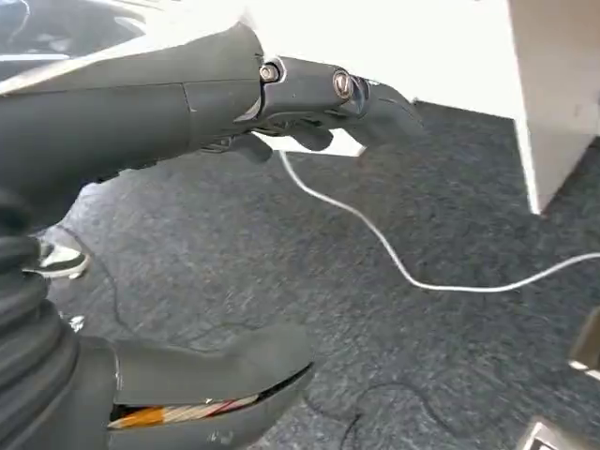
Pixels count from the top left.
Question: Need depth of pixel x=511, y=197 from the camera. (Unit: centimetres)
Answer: The camera is 89 centimetres from pixel x=511, y=197.

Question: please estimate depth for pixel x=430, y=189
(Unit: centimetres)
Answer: The depth is 100 centimetres.

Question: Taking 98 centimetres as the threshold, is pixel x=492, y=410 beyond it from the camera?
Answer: no

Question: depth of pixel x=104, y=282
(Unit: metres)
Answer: The camera is 1.12 metres from pixel x=104, y=282.

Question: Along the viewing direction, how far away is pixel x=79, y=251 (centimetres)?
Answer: Pixel x=79, y=251 sits about 127 centimetres away.

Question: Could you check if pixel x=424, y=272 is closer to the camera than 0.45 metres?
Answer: no

